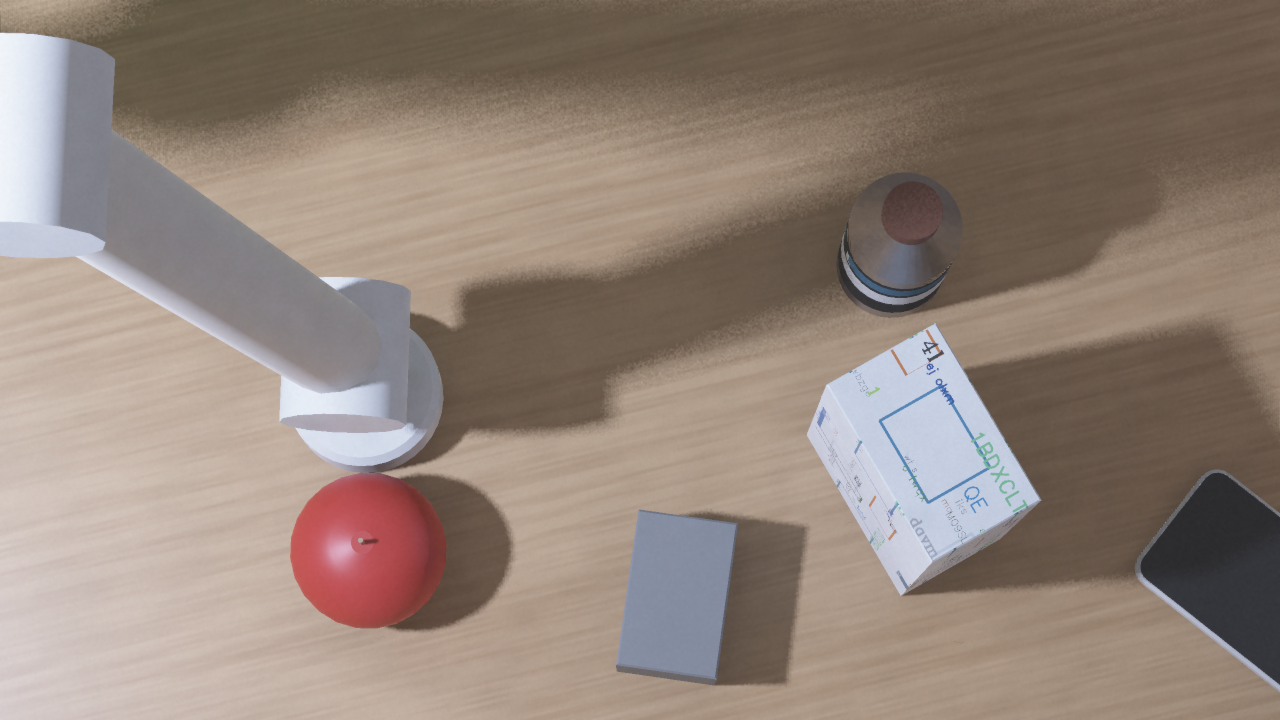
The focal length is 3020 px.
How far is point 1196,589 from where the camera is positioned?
5.282 feet

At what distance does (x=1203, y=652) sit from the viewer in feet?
5.290

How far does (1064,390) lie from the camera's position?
1637 mm

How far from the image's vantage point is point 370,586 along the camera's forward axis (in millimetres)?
1547

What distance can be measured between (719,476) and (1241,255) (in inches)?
12.21

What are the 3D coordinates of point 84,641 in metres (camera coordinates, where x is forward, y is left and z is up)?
(1.611, 0.296, -0.150)

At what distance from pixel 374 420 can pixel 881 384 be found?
0.817 feet

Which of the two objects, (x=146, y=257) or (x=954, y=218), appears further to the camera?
(x=954, y=218)

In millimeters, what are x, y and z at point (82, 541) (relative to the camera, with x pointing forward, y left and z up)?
(1620, 299, -97)

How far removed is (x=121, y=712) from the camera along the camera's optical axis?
1605 millimetres

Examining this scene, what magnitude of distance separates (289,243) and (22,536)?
0.698 feet

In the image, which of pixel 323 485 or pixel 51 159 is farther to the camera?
pixel 323 485

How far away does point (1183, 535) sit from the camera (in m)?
1.615

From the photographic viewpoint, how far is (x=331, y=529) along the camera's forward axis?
154.9cm

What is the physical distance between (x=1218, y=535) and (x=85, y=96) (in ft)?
2.507

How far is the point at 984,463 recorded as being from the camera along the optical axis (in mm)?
1462

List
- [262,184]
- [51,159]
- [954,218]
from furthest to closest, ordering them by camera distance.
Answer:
[262,184], [954,218], [51,159]
